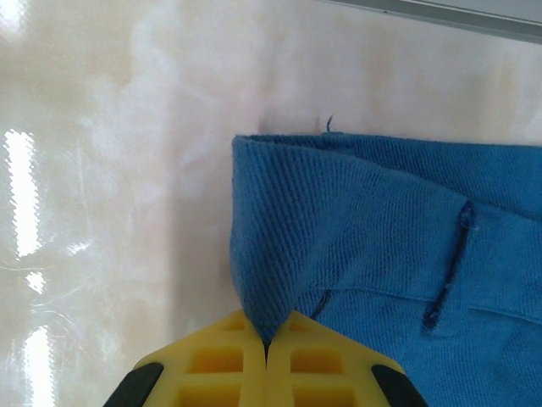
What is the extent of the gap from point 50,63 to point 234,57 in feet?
0.157

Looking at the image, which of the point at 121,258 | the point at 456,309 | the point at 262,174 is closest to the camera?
the point at 262,174

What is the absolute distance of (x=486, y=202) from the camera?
0.399ft

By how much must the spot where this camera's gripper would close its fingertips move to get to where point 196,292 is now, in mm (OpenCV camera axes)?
(-23, -7, 13)

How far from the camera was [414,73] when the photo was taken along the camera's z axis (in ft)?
0.354

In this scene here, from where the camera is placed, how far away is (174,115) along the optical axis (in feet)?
0.309

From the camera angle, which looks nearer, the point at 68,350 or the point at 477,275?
the point at 68,350

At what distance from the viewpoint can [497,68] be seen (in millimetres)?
115

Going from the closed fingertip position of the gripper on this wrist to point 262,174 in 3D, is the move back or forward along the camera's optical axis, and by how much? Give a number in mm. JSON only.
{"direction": "back", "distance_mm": 18}

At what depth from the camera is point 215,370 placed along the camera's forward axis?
2.87 inches

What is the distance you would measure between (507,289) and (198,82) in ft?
0.457

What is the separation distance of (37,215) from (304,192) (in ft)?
0.242

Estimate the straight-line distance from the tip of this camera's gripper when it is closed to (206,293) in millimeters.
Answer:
25

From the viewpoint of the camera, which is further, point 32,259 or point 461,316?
point 461,316

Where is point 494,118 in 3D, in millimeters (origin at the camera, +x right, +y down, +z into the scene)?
(83, -32, 118)

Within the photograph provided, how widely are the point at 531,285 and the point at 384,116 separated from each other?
0.315 ft

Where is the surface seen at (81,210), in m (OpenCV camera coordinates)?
(-0.052, 0.001, 0.094)

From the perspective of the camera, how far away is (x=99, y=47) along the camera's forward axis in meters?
0.087

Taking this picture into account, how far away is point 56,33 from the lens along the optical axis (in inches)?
3.30

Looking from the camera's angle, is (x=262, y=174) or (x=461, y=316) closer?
(x=262, y=174)

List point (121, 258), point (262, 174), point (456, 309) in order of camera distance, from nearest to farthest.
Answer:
point (262, 174), point (121, 258), point (456, 309)

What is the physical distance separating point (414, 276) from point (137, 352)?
3.83 inches

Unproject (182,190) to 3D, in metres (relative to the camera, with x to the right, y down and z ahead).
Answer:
(-0.025, -0.005, 0.099)

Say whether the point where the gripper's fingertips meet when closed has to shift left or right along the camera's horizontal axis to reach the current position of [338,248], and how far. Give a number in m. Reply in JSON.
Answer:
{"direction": "right", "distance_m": 0.023}

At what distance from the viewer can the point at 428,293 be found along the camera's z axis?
12.2cm

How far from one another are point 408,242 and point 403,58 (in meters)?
0.061

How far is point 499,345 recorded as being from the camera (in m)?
0.136
